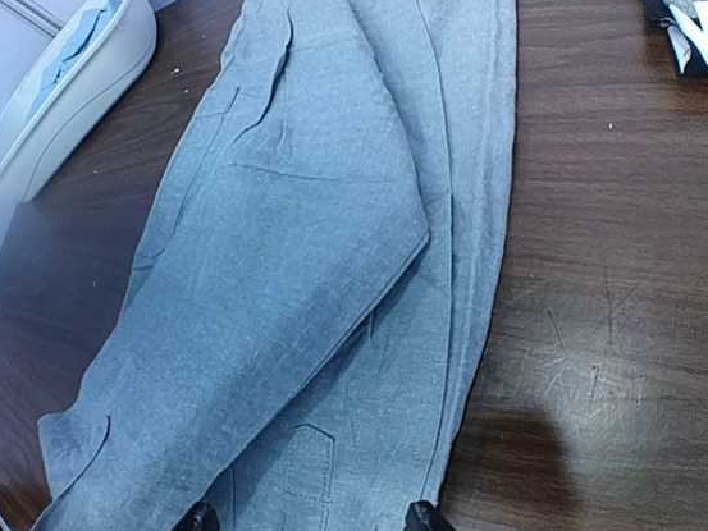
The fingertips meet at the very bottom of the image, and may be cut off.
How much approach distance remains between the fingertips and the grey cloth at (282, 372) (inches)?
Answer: 4.1 in
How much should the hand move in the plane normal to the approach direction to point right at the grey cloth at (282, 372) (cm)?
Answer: left by 1.2 cm / down by 2.5 cm
